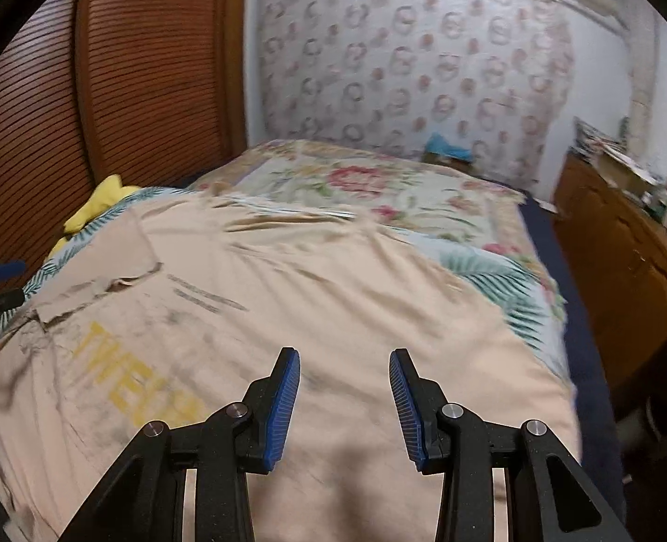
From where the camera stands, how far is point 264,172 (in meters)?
1.126

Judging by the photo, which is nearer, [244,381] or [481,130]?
[244,381]

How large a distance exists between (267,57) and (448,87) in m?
1.338

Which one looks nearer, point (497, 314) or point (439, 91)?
point (497, 314)

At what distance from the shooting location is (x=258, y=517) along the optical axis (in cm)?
11.3

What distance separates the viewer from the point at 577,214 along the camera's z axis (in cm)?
130.0

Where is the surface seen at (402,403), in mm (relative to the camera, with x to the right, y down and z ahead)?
(23, 44, 88)

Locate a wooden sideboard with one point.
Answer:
[627, 255]

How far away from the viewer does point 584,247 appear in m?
1.191

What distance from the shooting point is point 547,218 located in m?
1.042

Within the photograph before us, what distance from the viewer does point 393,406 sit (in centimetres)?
17.1

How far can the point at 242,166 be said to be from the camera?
3.719 feet

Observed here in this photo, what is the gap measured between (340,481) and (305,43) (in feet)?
7.582

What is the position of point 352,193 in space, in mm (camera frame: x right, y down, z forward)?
(68, -278, 1017)

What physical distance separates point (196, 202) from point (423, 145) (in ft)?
6.109

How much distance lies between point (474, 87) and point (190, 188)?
1.797 m

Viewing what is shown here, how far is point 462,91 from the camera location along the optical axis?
1.522 meters
